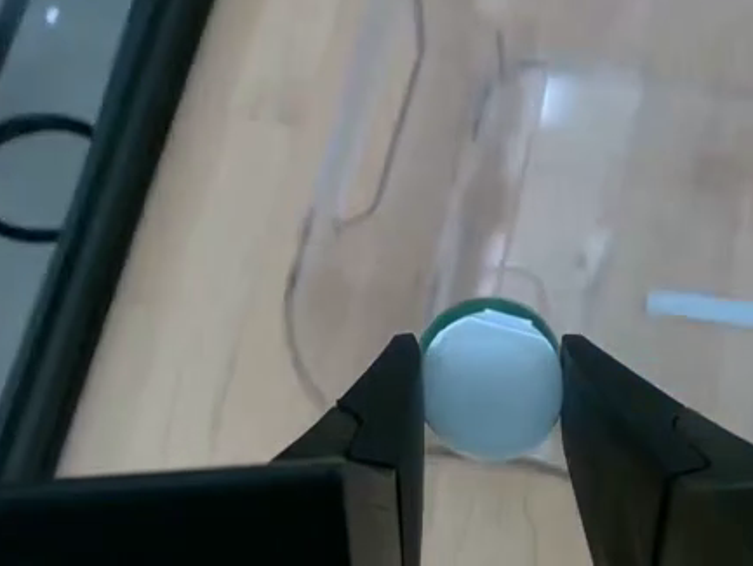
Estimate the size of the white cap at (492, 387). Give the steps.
Physical span: about 2.8 cm
Endpoints: (486, 297), (498, 461)
Span in pixels = sqrt((498 - 486)^2 + (461 - 297)^2) = 164 px
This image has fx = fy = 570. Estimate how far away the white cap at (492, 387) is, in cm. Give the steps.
Depth = focal length * physical span / span in pixels = 570 * 2.8 / 164 = 9.7 cm
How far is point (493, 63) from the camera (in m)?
0.243
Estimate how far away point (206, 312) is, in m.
0.237
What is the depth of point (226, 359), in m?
0.232
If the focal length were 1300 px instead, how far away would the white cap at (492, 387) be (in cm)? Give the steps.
Depth = focal length * physical span / span in pixels = 1300 * 2.8 / 164 = 22.2 cm
